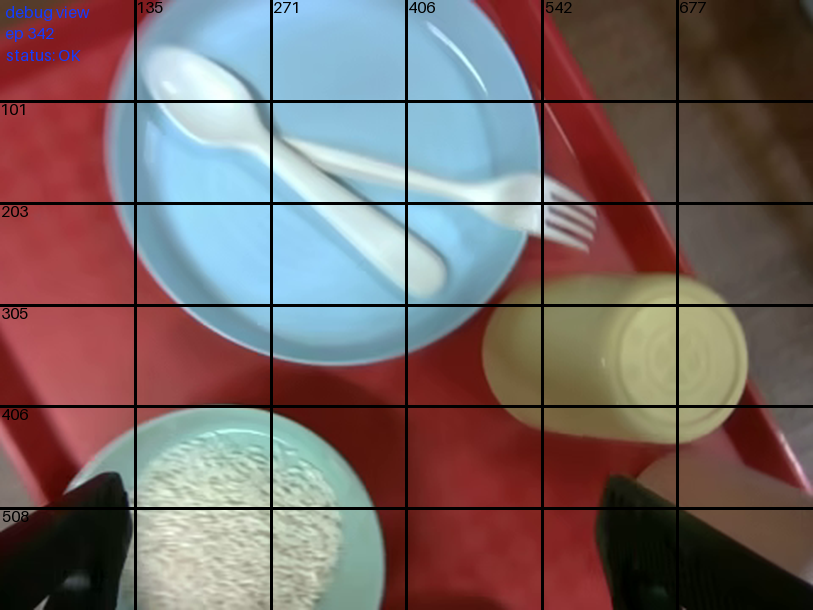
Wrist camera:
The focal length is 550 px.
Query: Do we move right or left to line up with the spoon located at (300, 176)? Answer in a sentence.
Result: With respect to the fingers, the spoon located at (300, 176) is located on the left.
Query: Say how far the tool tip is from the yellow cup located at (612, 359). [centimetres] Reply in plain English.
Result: Straight-line range from the fingertips to the yellow cup located at (612, 359): 11.4 centimetres.
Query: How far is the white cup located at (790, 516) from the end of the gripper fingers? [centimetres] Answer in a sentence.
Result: The separation between the fingertips and the white cup located at (790, 516) measures 18.9 centimetres.
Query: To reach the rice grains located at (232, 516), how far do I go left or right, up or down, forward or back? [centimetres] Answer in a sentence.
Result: Measured from the fingertips in the gripper frame, the rice grains located at (232, 516) lie 5.5 centimetres left, 10.6 centimetres down and 9.6 centimetres forward.
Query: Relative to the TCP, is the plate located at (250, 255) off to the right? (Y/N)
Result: N
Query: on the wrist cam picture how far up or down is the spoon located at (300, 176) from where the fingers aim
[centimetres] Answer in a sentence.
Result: Relative to where the jaws point in the wrist view, the spoon located at (300, 176) is 1.7 centimetres up.
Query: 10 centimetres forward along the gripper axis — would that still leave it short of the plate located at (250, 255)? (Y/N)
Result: Y
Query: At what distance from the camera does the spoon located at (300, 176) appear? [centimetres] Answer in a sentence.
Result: The spoon located at (300, 176) sits 24.2 centimetres from the camera.
